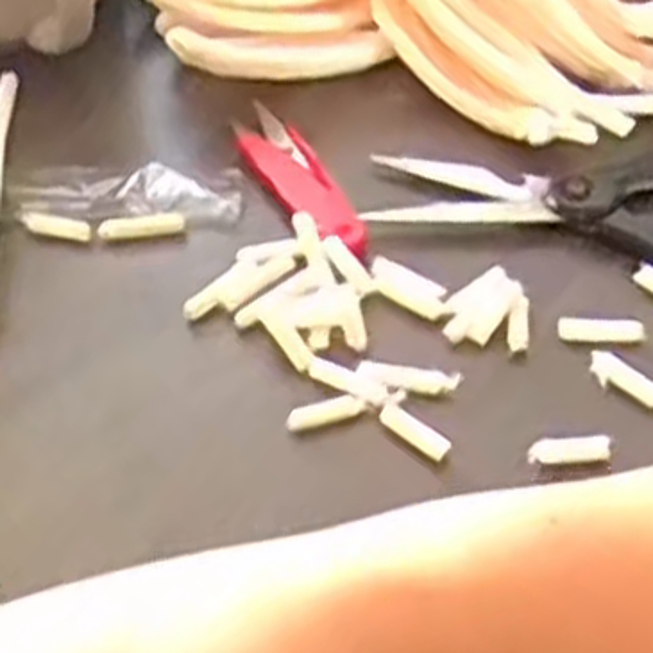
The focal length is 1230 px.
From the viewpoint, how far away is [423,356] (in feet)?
1.434

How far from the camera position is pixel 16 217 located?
1.605 feet

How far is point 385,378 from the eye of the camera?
0.420m

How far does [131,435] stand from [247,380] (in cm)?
4.4

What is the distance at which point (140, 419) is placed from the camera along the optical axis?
1.393ft

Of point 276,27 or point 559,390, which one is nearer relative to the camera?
point 559,390

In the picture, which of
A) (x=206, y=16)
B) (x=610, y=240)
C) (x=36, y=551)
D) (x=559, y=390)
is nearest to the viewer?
(x=36, y=551)

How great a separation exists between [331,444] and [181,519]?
0.056m

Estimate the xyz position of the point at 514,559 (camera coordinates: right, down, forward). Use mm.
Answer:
(32, 39, 206)

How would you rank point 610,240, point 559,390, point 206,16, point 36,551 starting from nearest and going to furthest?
point 36,551 < point 559,390 < point 610,240 < point 206,16

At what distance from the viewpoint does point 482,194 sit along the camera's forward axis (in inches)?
19.39

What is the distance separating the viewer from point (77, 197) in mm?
497

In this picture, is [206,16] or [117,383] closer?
[117,383]

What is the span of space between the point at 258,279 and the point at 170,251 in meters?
0.044

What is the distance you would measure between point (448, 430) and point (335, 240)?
95 millimetres

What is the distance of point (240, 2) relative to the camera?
0.550m

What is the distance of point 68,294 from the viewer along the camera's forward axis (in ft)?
1.520

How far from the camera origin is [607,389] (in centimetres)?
42.0

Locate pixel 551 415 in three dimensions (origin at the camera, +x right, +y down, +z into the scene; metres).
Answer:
(0.076, 0.030, 0.410)

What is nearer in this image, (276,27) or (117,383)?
(117,383)

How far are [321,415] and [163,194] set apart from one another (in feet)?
0.438

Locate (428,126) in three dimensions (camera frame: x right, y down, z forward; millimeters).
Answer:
(43, -84, 521)
